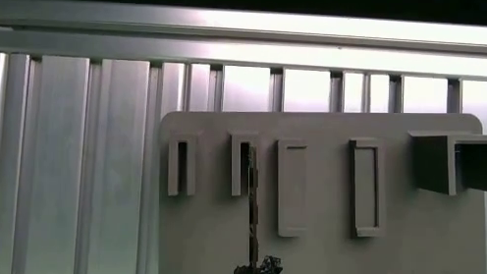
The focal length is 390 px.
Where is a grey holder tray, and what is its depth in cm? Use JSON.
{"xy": [372, 208], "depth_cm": 23.5}
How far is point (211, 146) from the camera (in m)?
0.245
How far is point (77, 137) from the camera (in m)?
0.249
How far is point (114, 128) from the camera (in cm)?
25.0
